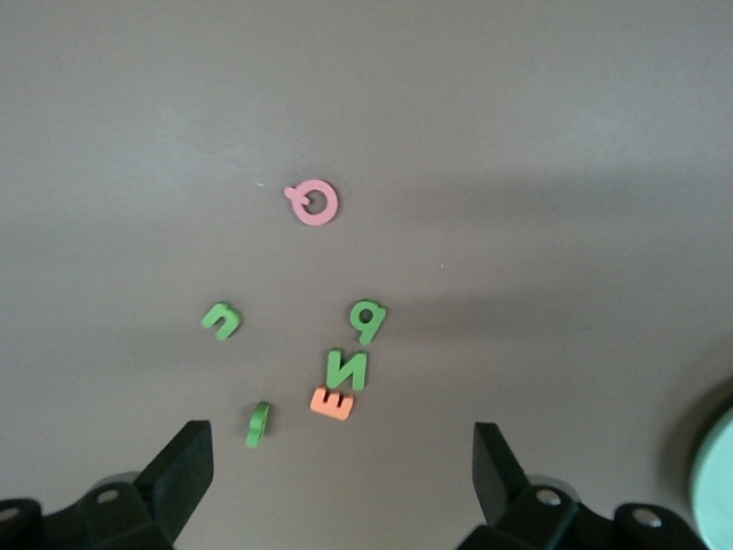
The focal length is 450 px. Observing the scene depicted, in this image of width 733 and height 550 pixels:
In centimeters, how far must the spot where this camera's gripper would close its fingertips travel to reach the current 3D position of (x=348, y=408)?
19.6

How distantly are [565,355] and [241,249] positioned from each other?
0.879 ft

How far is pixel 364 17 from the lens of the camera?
0.977 ft

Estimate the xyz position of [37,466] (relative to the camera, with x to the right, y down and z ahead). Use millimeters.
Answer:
(-285, 160, 377)

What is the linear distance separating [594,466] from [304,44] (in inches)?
16.04

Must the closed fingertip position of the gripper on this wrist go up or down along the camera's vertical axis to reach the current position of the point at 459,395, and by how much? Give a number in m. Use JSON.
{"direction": "down", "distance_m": 0.033}

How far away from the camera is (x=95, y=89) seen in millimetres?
307

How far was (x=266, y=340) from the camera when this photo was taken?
1.152ft

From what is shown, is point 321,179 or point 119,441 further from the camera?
point 119,441

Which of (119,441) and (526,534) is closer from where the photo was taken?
(526,534)

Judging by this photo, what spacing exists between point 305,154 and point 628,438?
1.150 ft

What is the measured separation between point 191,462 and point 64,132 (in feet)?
0.955

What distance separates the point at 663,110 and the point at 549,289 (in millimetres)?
149

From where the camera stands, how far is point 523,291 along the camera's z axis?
1.123ft

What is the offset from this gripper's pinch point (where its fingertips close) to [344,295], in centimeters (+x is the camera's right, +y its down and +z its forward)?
(-1.0, -5.1, 17.8)

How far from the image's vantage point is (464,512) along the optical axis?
38.8 cm

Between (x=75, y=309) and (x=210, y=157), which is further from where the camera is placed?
(x=75, y=309)

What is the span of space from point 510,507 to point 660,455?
0.354 meters

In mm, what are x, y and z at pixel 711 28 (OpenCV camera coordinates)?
(232, -171, 301)

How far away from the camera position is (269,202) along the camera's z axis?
0.326m

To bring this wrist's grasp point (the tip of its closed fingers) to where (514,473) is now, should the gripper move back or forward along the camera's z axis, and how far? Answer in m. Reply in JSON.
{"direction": "back", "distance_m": 0.047}

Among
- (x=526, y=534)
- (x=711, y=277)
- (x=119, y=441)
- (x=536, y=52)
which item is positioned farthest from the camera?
(x=119, y=441)

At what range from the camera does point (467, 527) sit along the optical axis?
1.287ft

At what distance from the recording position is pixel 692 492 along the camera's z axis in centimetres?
35.9

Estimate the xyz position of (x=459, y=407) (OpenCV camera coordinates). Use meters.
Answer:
(0.074, 0.105, 0.365)

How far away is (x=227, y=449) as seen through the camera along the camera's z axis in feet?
1.226

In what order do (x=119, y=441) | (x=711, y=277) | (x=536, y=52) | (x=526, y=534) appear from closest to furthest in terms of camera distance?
(x=526, y=534) < (x=536, y=52) < (x=711, y=277) < (x=119, y=441)
